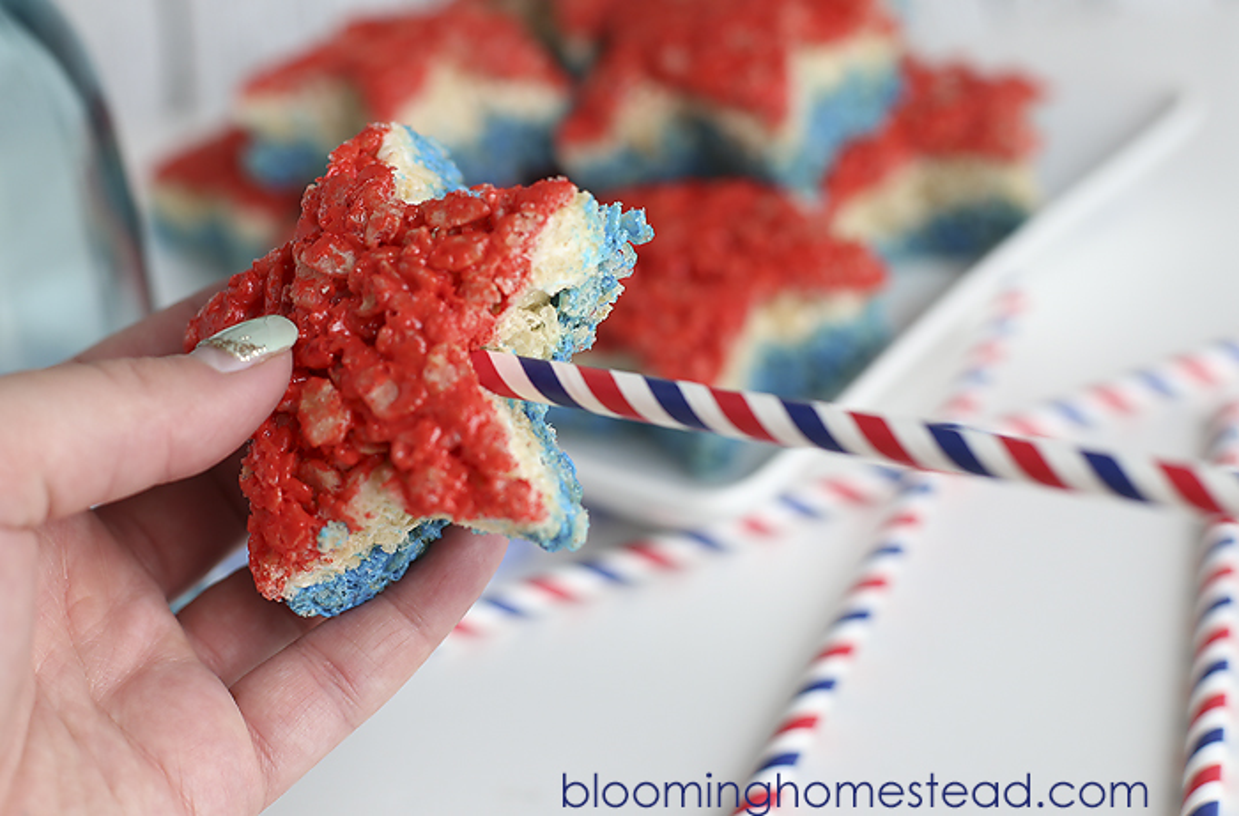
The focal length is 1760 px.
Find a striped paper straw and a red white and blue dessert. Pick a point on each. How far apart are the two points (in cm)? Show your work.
Striped paper straw: pixel (877, 569), depth ≈ 38.5 cm
Red white and blue dessert: pixel (413, 365), depth ≈ 28.2 cm
Offset across the image ≈ 9.9 cm
Depth offset = 38.5 − 28.2 = 10.3 cm
Total distance = √(offset across the image² + depth offset²) = √(9.9² + 10.3²) = 14.3 cm
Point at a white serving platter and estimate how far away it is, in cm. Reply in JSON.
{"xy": [915, 308], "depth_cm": 49.5}
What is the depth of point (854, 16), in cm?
51.8
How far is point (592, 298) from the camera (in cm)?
30.0
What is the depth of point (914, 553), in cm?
39.4
